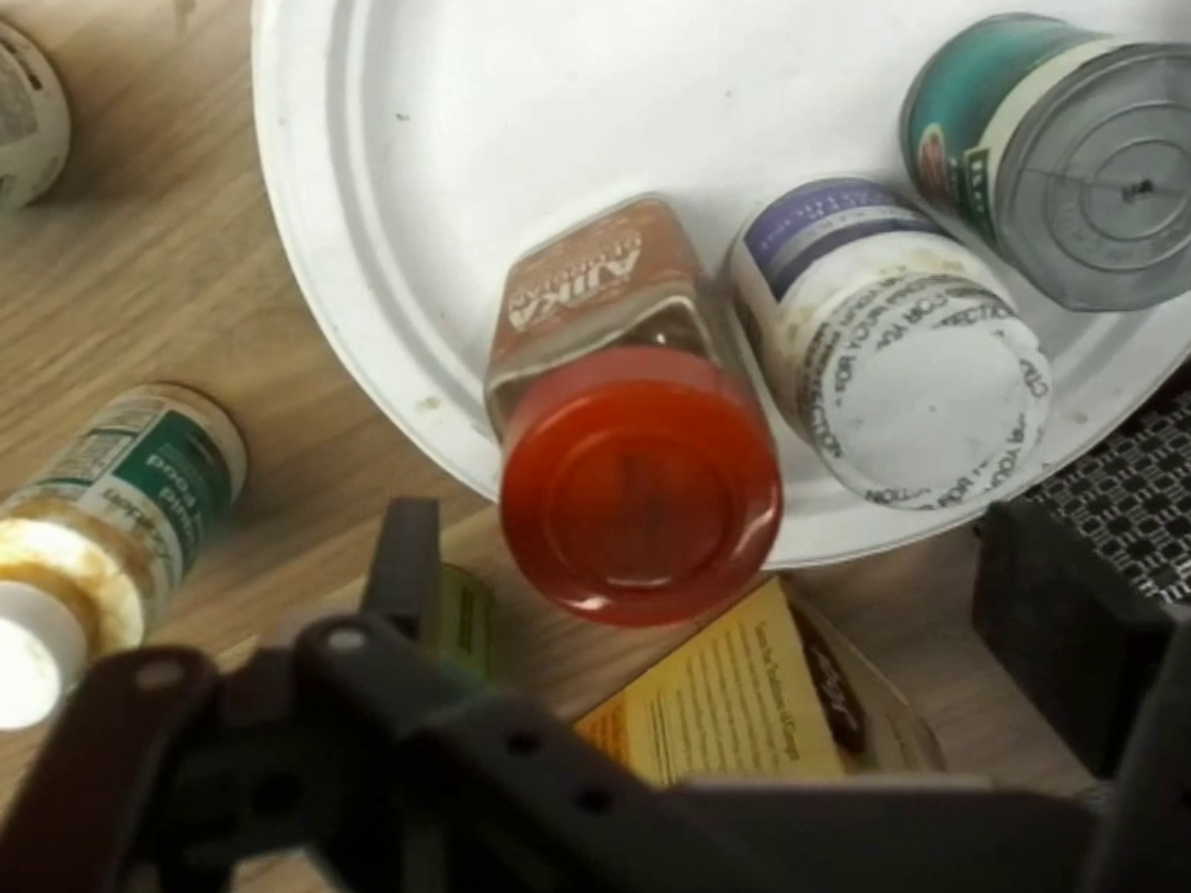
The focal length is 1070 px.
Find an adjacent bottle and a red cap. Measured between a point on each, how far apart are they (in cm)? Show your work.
Adjacent bottle: pixel (73, 565), depth ≈ 20.9 cm
Red cap: pixel (641, 471), depth ≈ 14.8 cm
Offset in the image plane ≈ 10.7 cm
Depth offset = 20.9 - 14.8 = 6.1 cm
Distance = sqrt(offset in the image plane^2 + depth offset^2) = sqrt(10.7^2 + 6.1^2) = 12.3 cm
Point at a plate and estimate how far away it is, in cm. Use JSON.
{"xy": [562, 38], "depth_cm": 23.4}
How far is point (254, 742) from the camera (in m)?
0.110
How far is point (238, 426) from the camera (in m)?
0.281
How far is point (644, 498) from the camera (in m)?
0.150
